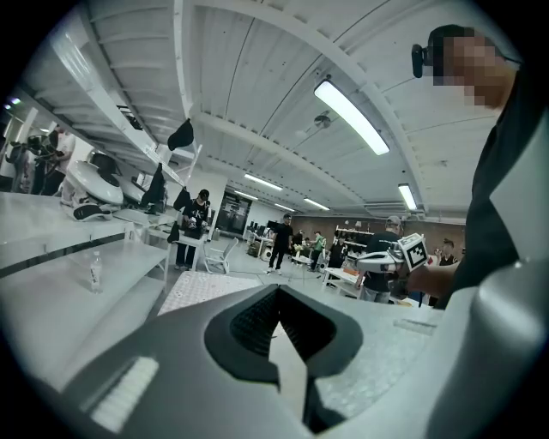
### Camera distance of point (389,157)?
158.4 cm.

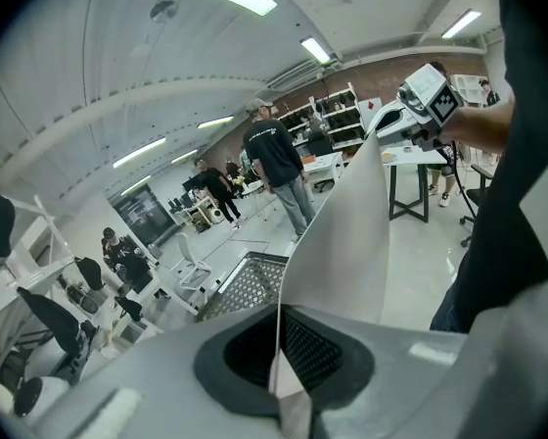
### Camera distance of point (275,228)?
247.8 cm.

